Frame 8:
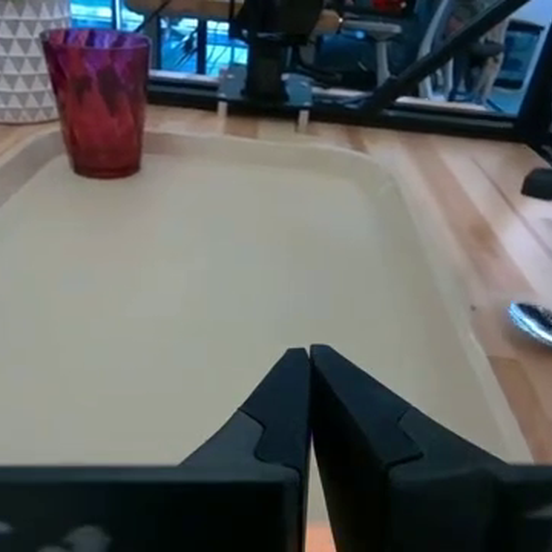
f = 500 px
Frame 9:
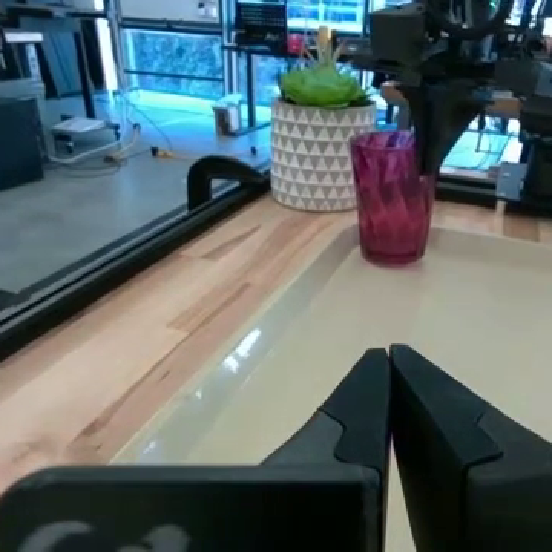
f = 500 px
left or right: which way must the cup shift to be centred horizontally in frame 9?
left

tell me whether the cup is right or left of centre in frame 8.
left

